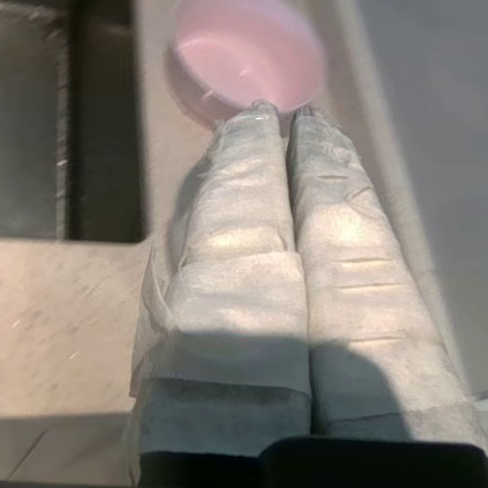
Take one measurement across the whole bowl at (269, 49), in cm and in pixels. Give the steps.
Physical size ~ 12.4 cm
Edges: (172, 34), (325, 58)
Size in pixels = sqrt((325 - 172)**2 + (58 - 34)**2) = 155 px
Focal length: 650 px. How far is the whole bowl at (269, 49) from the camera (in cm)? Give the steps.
Depth = focal length * physical size / size in pixels = 650 * 12.4 / 155 = 52.0 cm
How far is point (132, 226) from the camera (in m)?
0.455
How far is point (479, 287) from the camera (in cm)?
38.7
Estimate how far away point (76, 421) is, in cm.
34.3
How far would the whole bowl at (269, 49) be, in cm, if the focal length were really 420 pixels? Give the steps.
Depth = focal length * physical size / size in pixels = 420 * 12.4 / 155 = 33.6 cm
